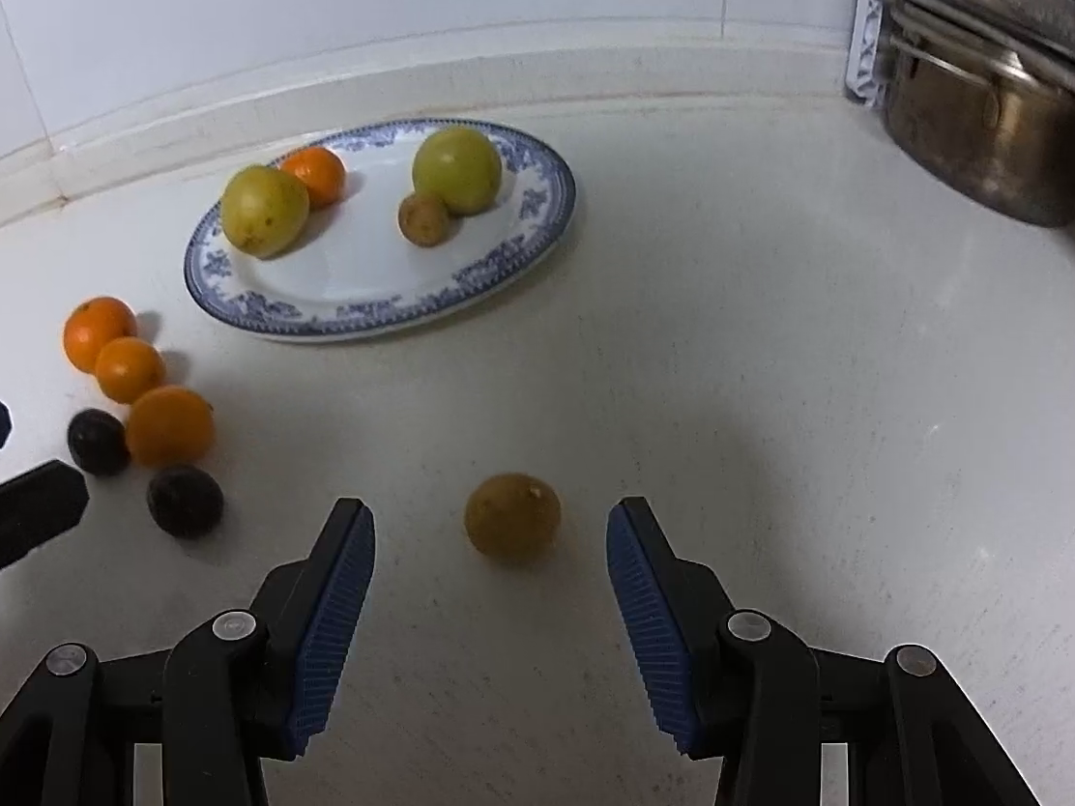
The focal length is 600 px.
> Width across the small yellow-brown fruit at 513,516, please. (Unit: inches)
1.1 inches
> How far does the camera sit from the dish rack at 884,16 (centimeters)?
34.4 centimeters
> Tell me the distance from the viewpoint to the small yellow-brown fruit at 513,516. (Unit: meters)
0.163 meters
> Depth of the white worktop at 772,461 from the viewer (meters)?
0.191 meters
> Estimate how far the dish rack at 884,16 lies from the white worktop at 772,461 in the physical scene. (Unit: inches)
15.9 inches
